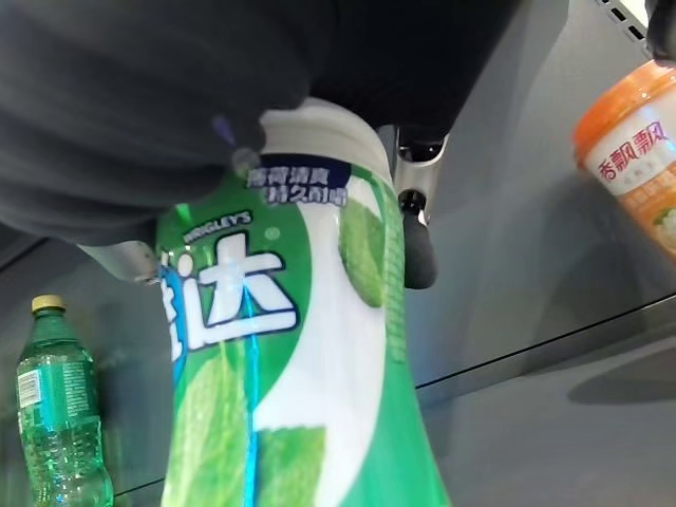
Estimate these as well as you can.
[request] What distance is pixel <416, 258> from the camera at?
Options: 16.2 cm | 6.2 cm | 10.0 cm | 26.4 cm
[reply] 10.0 cm
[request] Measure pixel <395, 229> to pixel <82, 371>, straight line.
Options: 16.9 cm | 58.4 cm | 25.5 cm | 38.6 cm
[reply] 38.6 cm
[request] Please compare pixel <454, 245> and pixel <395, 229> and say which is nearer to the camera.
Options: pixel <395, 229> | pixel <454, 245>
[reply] pixel <395, 229>
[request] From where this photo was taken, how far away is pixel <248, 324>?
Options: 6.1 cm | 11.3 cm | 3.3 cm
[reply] 6.1 cm
